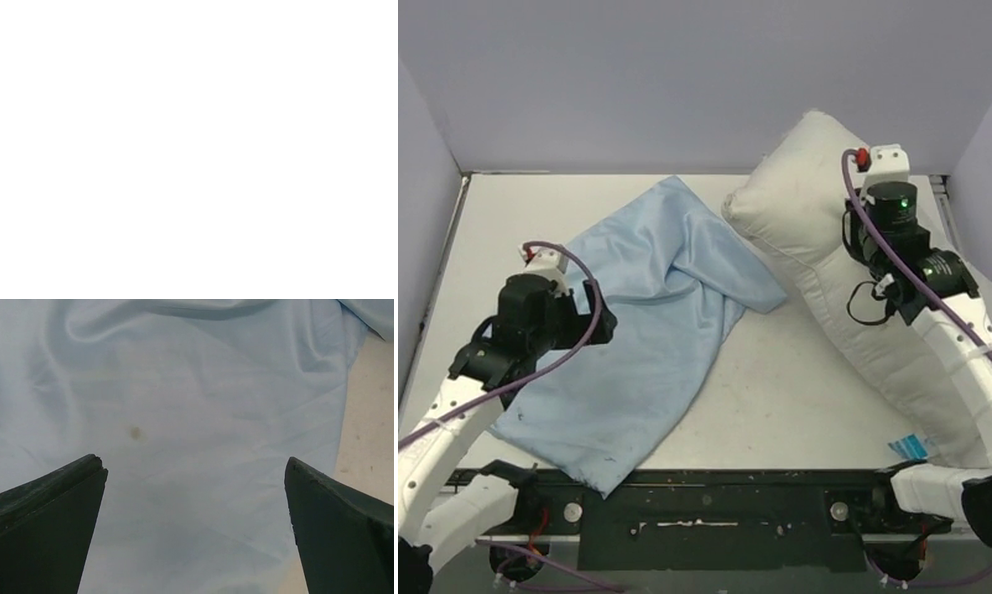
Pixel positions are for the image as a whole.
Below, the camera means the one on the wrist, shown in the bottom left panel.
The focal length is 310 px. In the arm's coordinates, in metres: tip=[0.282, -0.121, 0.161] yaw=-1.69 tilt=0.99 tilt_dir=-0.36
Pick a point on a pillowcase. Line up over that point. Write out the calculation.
Pillowcase: pixel (187, 416)
Where the gripper would land: (145, 453)
Gap right in the picture ≈ 0.040 m
Gap up in the picture ≈ 0.036 m
Picture right, in the arm's axes = (cos(yaw), sin(yaw)) = (cos(-1.69), sin(-1.69)) = (-0.119, -0.993)
Picture up, in the arm's axes = (-sin(yaw), cos(yaw)) = (0.993, -0.119)
Move = gap right × picture right + gap up × picture up = 0.040 × (-0.119, -0.993) + 0.036 × (0.993, -0.119) = (0.031, -0.044) m
Target = tip + move = (0.282, -0.121) + (0.031, -0.044) = (0.313, -0.165) m
Distance to move = √(0.031² + (-0.044)²) = 0.054 m
Lined up before the move (within 0.02 m)? 0.054 ≥ 0.02, so no
